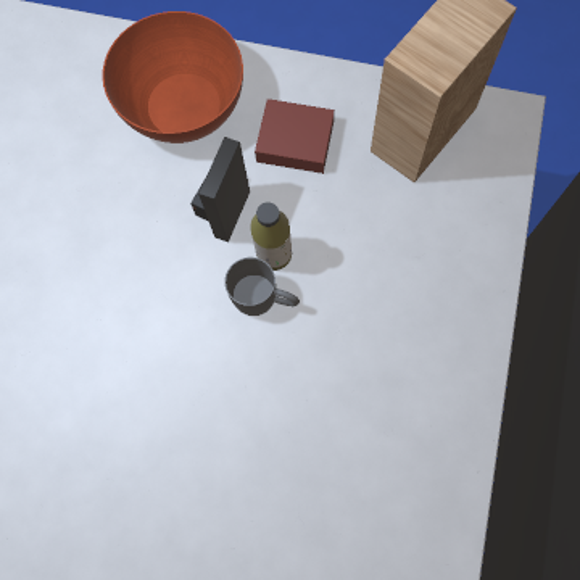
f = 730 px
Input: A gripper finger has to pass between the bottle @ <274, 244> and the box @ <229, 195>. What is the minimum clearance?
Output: around 45 millimeters
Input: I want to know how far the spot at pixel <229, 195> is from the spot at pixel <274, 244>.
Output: around 101 millimeters
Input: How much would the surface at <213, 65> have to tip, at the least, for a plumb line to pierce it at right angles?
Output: around 55°
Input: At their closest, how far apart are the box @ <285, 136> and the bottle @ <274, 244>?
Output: around 118 millimeters
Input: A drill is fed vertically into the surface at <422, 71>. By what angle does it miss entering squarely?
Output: around 1°
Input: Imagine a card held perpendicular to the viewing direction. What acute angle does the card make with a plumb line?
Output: around 73°
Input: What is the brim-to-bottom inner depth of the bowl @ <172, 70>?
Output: around 96 millimeters
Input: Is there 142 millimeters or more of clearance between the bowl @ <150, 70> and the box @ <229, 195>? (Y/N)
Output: N
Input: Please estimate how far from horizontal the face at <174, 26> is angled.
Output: around 76°
